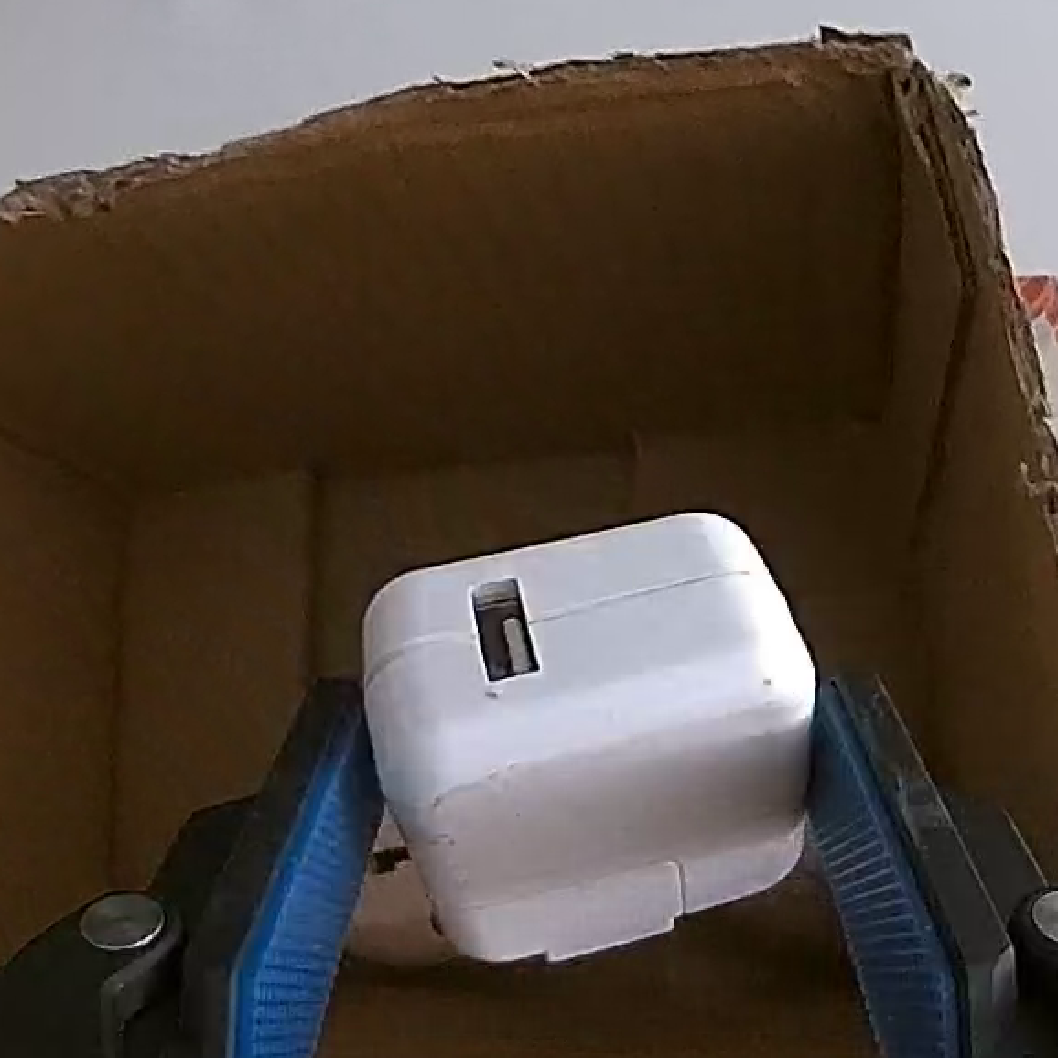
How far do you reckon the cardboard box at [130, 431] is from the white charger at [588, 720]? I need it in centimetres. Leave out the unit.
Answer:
20.4
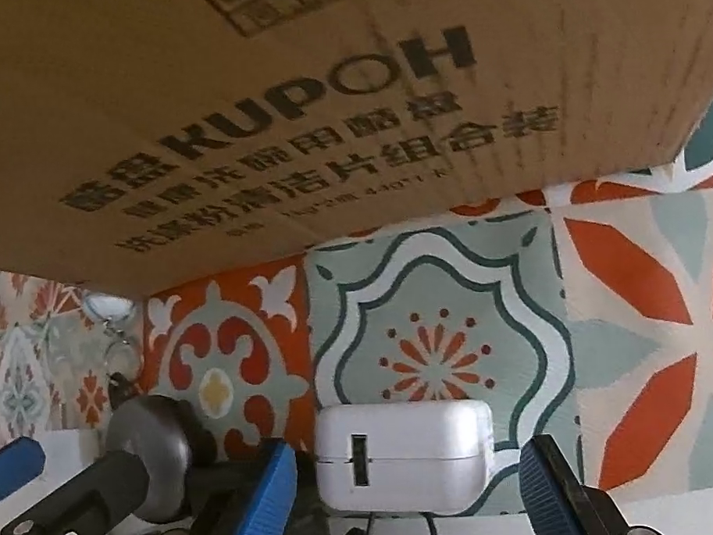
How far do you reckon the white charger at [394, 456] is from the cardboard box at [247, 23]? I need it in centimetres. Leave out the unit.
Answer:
9.9
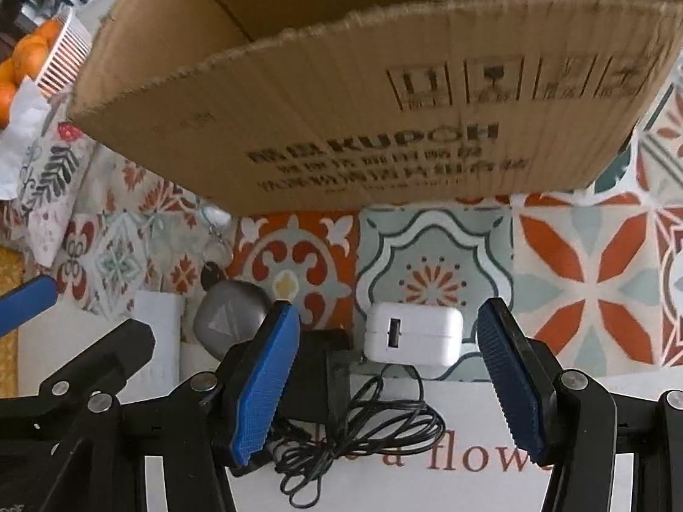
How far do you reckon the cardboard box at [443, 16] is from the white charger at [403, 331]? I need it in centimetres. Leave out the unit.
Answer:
13.1
